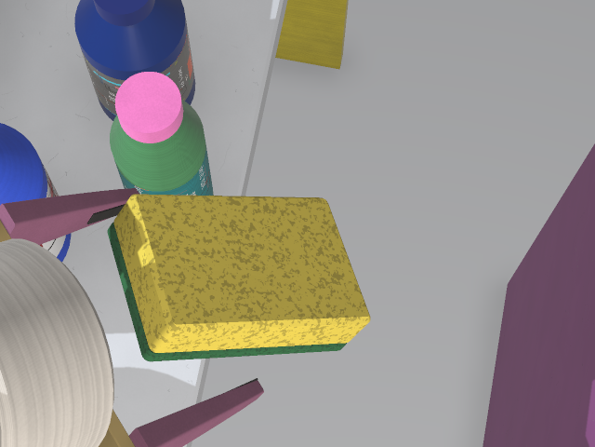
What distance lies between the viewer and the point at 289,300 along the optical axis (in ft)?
1.794

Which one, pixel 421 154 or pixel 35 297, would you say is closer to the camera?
pixel 35 297

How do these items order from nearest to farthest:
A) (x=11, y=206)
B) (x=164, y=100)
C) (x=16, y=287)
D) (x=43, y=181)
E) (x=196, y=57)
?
(x=16, y=287), (x=11, y=206), (x=164, y=100), (x=43, y=181), (x=196, y=57)

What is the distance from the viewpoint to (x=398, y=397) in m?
1.480

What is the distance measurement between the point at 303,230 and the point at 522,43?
3.574 feet

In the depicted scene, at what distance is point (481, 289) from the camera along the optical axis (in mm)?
1517

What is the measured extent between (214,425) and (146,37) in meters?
0.235

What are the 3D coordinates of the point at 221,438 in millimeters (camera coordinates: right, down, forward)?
(-82, 231, 1465)

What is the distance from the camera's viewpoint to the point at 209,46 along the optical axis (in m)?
0.780

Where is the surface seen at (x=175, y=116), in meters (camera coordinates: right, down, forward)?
(-0.055, -0.048, 0.611)

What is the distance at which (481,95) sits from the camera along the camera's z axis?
158.6 cm

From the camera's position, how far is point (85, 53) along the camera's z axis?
68.8cm

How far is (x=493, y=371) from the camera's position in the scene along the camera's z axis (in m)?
1.490

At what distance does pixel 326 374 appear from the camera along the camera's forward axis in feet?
4.877

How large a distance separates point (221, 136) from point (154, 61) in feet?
0.300

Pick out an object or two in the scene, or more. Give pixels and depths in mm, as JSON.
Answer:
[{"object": "bottle", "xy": [159, 139], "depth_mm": 618}]

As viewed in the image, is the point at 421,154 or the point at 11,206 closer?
the point at 11,206

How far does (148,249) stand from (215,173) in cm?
23.3
